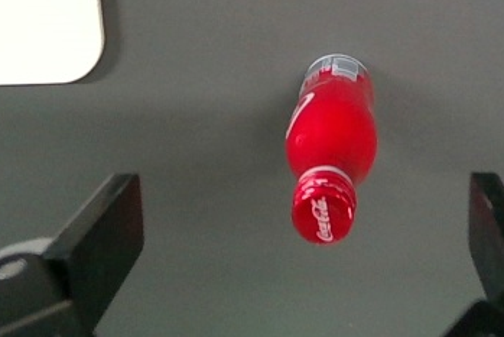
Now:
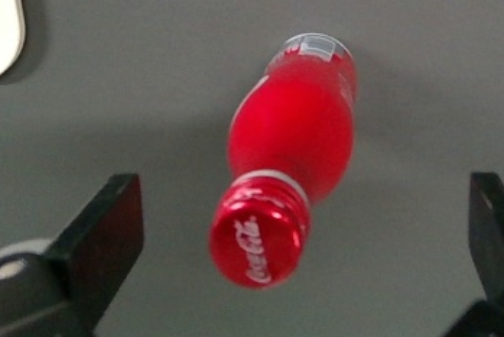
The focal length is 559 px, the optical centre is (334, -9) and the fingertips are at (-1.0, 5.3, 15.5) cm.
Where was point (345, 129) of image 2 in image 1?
[373, 136]
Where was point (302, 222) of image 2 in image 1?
[353, 202]
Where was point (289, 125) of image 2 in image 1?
[336, 134]
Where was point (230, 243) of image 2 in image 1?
[307, 214]
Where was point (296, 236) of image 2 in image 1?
[350, 211]
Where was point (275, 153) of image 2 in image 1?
[330, 154]
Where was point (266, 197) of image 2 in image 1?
[331, 184]
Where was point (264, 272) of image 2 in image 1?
[328, 234]
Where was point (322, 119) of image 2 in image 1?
[358, 129]
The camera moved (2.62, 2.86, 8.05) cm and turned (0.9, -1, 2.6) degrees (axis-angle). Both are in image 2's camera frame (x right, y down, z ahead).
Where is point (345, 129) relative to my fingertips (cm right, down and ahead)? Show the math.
In image 1: (373, 136)
Lens distortion: small
Corrected for the turn = (373, 136) rotated by (-0.9, 1, -2.6) degrees = (390, 143)
Parallax in x = 390 - 345 = 45 px
Pixels from centre = 390 - 334 = 56 px
Depth = (focal length × move right - pixels from centre × move ahead) / parallax = (559 × 2.62 - 56 × 8.05) / 45 = (1464.58 - 450.8) / 45 = 1013.78 / 45 = 22.5 cm
Right of the camera = (x - centre x) × depth / focal length = (345 - 334) × 22.5 / 559 = 0.4 cm
Down from the camera = (y - centre y) × depth / focal length = (129 - (-9)) × 22.5 / 559 = 5.6 cm
Offset = (right, down, depth) - fingertips = (0.4, 5.6, 22.5) - (-1.0, 5.3, 15.5) = (1.4, 0.3, 7.0) cm
Between the fingers? no
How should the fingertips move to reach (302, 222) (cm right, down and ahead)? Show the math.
In image 1: (353, 202)
Lens distortion: small
Corrected for the turn = (353, 202) rotated by (-0.9, 1, -2.6) degrees = (373, 211)
Parallax in x = 373 - 302 = 71 px
Pixels from centre = 373 - 334 = 39 px
Depth = (focal length × move right - pixels from centre × move ahead) / parallax = (559 × 2.62 - 39 × 8.05) / 71 = (1464.58 - 313.95) / 71 = 1150.63 / 71 = 16.2 cm
Right of the camera = (x - centre x) × depth / focal length = (302 - 334) × 16.2 / 559 = -0.9 cm
Down from the camera = (y - centre y) × depth / focal length = (222 - (-9)) × 16.2 / 559 = 6.7 cm
Offset = (right, down, depth) - fingertips = (-0.9, 6.7, 16.2) - (-1.0, 5.3, 15.5) = (0.1, 1.4, 0.7) cm
Between the fingers? maybe
